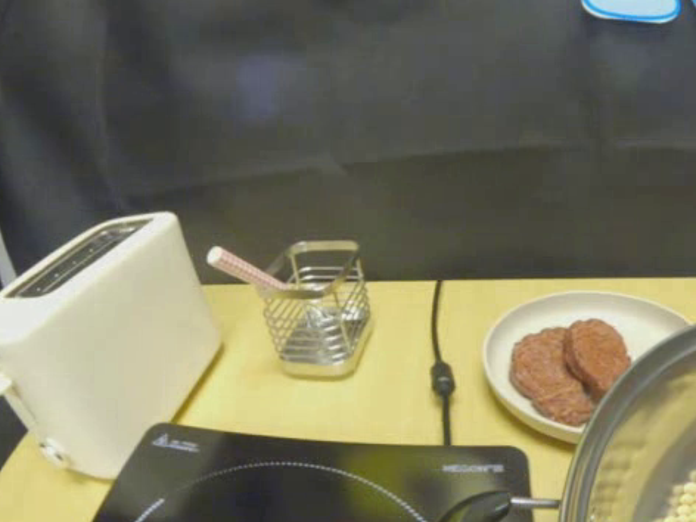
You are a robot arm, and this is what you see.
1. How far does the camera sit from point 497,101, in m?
It's roughly 0.505 m from the lens.
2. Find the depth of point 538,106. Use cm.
49.4 cm from the camera.
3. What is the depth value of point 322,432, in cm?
37.3 cm, roughly.
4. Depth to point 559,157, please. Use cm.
Approximately 51.1 cm.
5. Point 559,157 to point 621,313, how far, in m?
Approximately 0.229 m.
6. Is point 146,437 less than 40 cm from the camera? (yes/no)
yes
